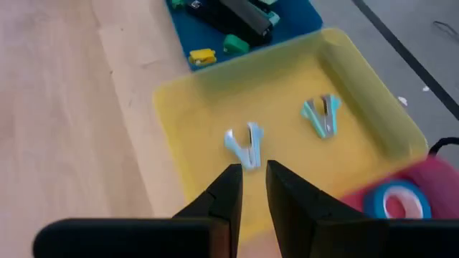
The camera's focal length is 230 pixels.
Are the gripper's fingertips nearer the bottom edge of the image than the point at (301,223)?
nope
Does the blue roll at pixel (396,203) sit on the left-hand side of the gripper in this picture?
nope
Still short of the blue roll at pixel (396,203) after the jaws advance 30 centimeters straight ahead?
nope
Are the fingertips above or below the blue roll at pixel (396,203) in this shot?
above
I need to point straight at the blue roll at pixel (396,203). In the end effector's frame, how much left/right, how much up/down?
right 18.8 centimeters; down 12.1 centimeters
